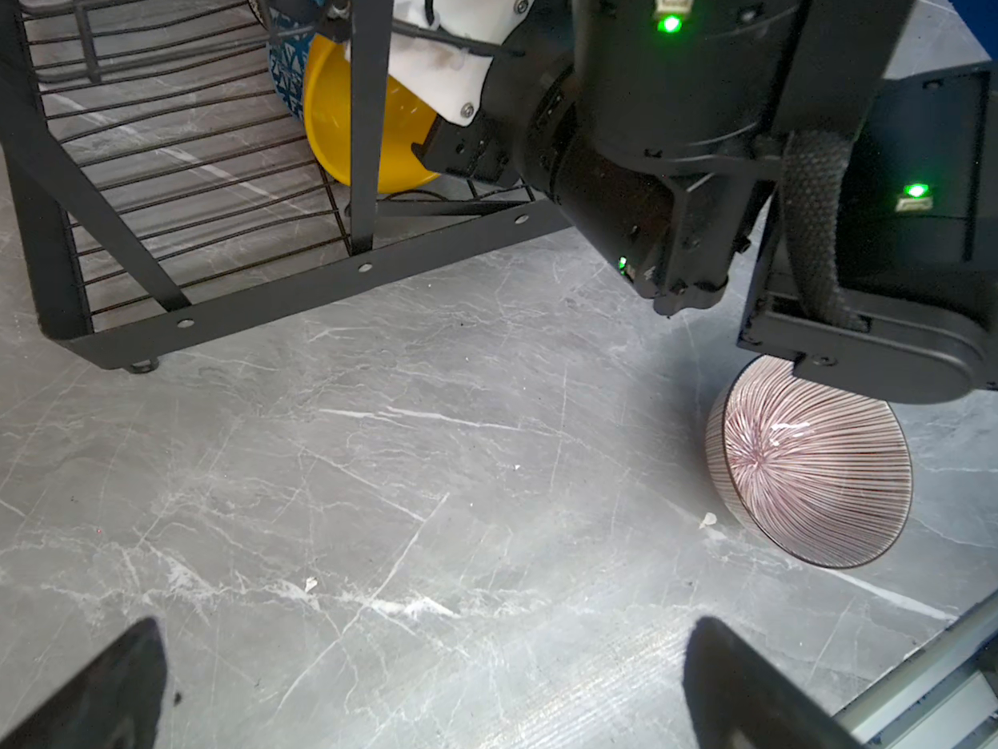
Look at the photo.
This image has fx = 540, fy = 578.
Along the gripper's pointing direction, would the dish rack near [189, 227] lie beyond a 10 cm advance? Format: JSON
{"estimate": true}

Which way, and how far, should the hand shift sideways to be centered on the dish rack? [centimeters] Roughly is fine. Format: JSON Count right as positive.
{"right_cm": -15}

